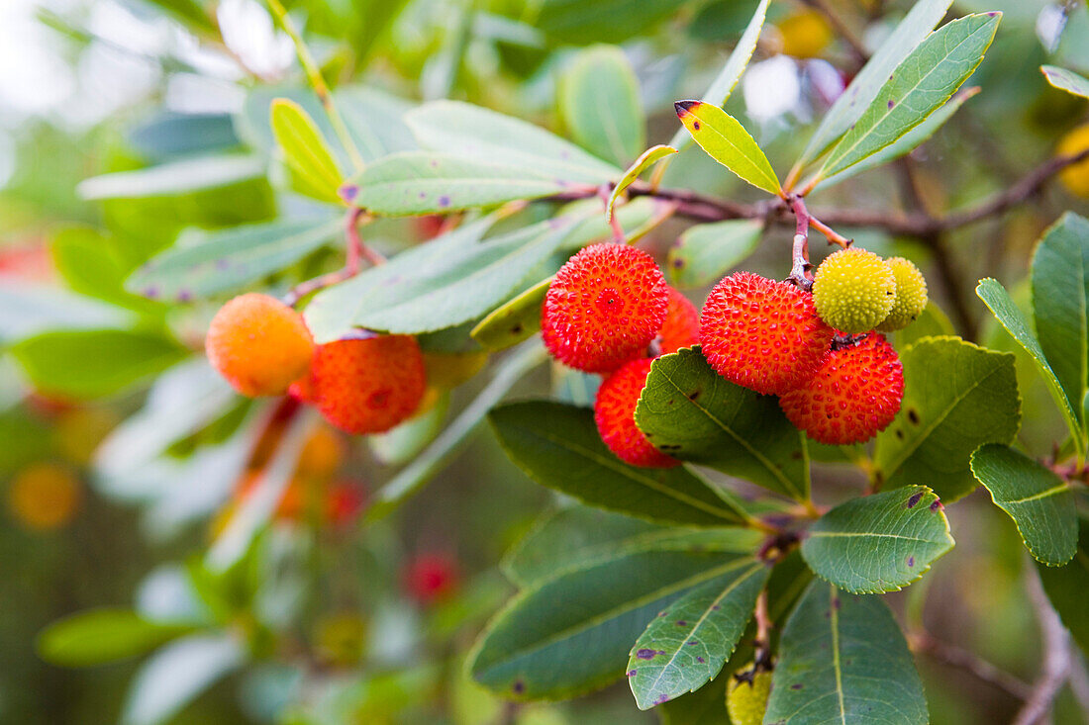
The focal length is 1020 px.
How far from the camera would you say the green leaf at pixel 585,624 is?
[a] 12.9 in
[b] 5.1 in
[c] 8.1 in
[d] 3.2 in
[c]
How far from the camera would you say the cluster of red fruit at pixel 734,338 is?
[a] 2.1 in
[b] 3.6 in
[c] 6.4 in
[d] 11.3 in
[c]
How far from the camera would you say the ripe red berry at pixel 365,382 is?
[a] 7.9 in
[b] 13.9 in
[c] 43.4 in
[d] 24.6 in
[a]
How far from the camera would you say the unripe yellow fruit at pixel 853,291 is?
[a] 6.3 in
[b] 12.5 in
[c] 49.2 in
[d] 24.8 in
[a]
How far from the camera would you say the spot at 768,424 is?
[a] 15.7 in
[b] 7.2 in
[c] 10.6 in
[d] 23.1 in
[b]
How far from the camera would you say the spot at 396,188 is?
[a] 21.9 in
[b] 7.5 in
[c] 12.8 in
[b]
